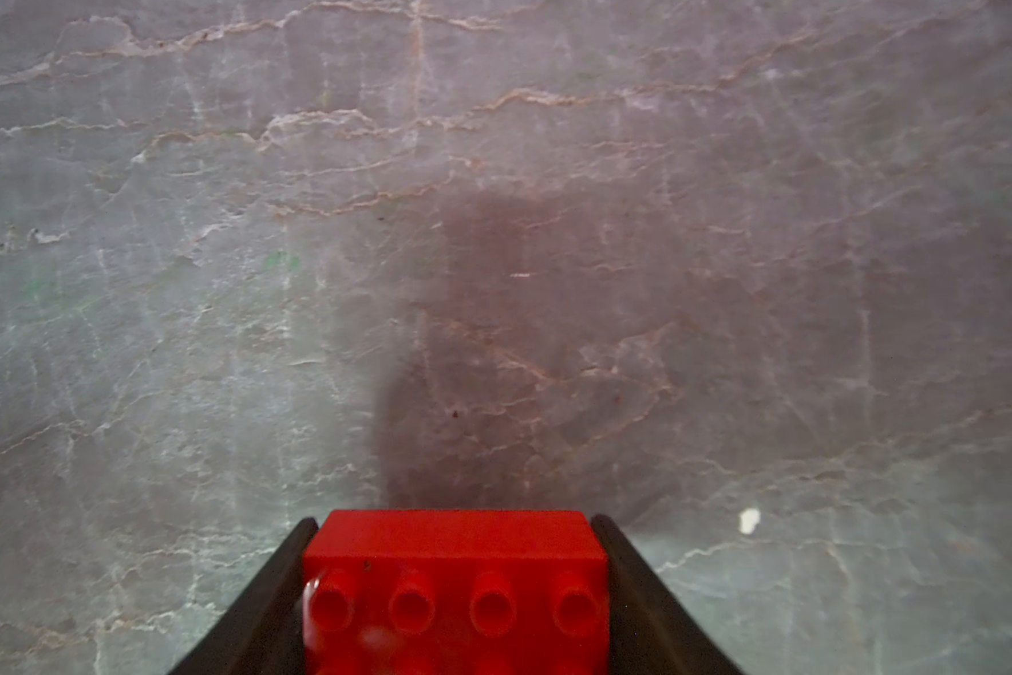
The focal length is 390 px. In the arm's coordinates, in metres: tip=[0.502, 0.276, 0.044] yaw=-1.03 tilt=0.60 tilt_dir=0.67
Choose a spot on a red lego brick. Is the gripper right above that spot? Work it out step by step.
Red lego brick: at (455, 558)
Spot straight below the gripper: (458, 543)
Offset right in the picture ≈ 0.001 m
Offset up in the picture ≈ 0.006 m (measured parallel to the ground, though from here the point appears below the landing spot)
Picture right, in the arm's axes = (cos(yaw), sin(yaw)) = (cos(-1.03), sin(-1.03)) = (0.515, -0.857)
Picture up, in the arm's axes = (-sin(yaw), cos(yaw)) = (0.857, 0.515)
Move = offset right × picture right + offset up × picture up = 0.001 × (0.515, -0.857) + 0.006 × (0.857, 0.515) = (0.006, 0.002) m
New position = tip + move = (0.502, 0.276) + (0.006, 0.002) = (0.508, 0.278) m
Distance to move = √(0.006² + 0.002²) = 0.006 m
Lined up (within 0.02 m)? 0.006 < 0.02, so yes
